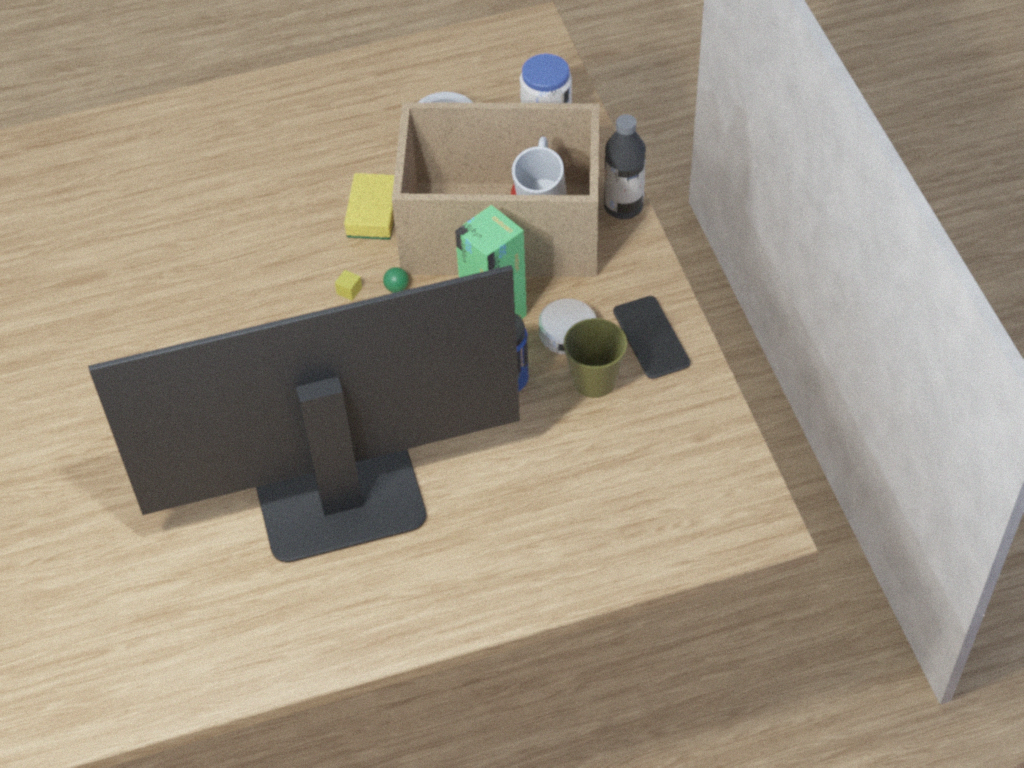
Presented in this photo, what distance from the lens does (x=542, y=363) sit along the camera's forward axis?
102.26 inches

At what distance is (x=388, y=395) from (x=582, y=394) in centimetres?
36.5

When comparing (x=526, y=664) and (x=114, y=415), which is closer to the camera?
(x=114, y=415)

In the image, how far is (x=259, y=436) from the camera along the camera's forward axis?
90.48 inches

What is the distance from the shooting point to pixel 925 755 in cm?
288.5

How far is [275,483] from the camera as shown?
2.47 meters

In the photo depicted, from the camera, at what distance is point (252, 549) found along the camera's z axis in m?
2.42

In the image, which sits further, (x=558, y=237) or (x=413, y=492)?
(x=558, y=237)

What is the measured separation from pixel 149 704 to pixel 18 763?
0.580 ft

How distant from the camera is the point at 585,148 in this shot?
8.978 ft

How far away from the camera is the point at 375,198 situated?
275.5 cm

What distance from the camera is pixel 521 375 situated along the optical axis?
2536mm

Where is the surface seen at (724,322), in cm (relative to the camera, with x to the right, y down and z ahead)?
(41.3, -12.0, 343.0)

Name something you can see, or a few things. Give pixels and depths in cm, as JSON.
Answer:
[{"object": "sponge", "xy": [370, 207], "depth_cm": 274.4}, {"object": "can", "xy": [561, 321], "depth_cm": 259.8}]

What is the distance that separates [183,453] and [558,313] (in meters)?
0.62

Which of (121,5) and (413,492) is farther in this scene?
(121,5)

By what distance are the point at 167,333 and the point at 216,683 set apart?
1.961 ft

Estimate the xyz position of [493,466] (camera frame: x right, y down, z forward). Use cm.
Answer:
(-2.6, 11.7, 249.2)
